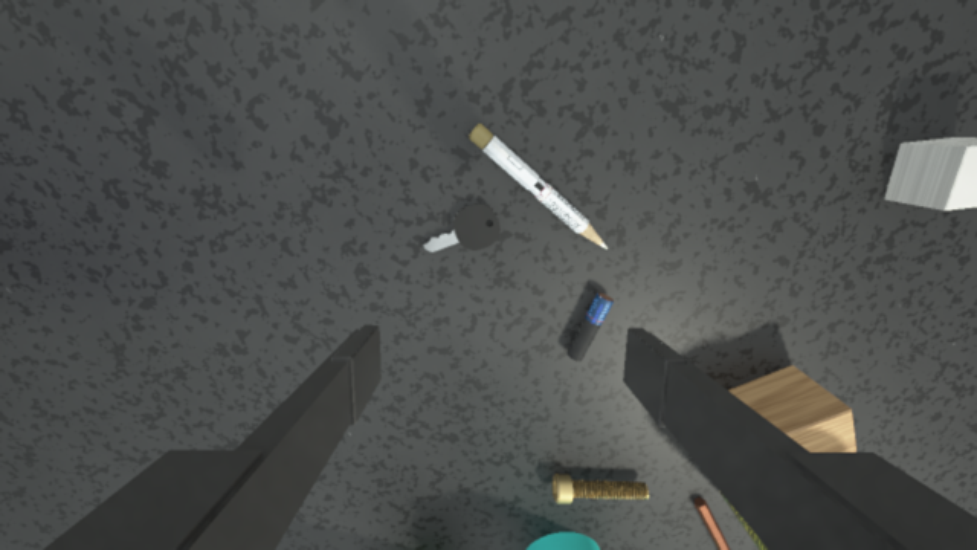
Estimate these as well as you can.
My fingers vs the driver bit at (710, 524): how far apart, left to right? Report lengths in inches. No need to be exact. Right: 7 inches
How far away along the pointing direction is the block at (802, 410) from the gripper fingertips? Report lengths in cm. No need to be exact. Approximately 6 centimetres
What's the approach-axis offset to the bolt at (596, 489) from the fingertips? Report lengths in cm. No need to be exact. Approximately 10 centimetres
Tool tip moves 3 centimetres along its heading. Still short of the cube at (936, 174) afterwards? Yes
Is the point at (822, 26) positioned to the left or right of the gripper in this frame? Right
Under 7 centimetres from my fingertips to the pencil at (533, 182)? No
